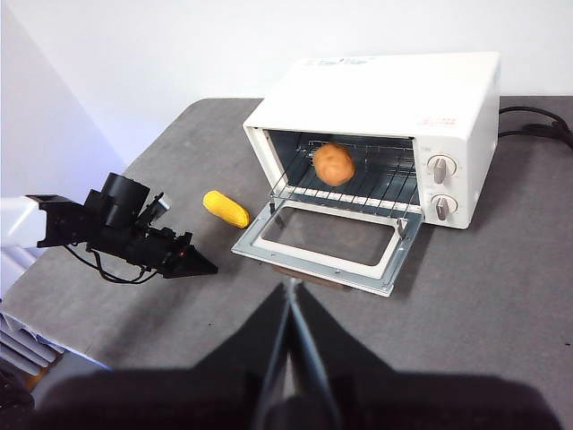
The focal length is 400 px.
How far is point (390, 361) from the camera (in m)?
0.544
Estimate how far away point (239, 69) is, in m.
1.118
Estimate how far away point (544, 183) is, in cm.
66.9
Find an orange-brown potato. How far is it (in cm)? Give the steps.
Location: (335, 169)
Edge pixels: (324, 144), (342, 183)
Apparent span = √((342 − 324)² + (183 − 144)²) = 43 px
Real span ≈ 7.1 cm
Distance from the camera = focal length × real span ÷ apparent span = 400 × 7.1 ÷ 43 = 66.0 cm
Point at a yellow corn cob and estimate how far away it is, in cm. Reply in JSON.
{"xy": [218, 203], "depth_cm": 81.9}
